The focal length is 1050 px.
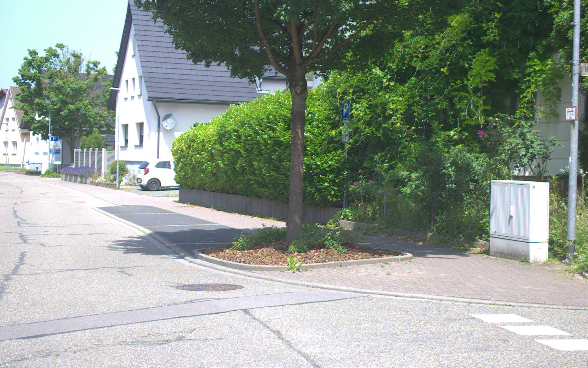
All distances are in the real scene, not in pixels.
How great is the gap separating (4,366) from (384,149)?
1532cm

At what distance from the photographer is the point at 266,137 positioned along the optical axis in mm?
26511

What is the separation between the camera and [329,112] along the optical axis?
78.1ft

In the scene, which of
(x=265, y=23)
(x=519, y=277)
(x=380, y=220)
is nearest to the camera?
(x=519, y=277)

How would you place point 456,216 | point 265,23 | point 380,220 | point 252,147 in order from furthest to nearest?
point 252,147, point 380,220, point 456,216, point 265,23

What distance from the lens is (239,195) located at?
3196 cm

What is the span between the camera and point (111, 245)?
18.2 m

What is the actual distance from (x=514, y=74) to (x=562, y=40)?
2.65m

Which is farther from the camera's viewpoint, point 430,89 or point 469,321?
point 430,89

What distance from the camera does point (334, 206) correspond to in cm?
2437

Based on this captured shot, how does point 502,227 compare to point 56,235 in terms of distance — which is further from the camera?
point 56,235

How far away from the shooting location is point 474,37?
70.5 ft

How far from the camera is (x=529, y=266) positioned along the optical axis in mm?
14793

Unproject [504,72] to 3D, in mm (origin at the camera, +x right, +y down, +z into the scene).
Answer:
(4171, -2109, 20630)

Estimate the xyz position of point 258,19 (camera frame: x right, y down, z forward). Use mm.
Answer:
(-507, -2391, 15750)

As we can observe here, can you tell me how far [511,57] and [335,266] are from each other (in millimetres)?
7951

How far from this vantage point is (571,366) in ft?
26.6

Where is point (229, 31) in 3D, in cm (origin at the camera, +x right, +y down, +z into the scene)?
(-97, -231, 1637)

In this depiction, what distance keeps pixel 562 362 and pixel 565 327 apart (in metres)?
1.87

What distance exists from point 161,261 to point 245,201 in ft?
52.2

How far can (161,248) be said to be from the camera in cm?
1772

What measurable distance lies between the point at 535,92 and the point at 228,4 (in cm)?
734

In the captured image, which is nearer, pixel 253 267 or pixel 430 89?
pixel 253 267
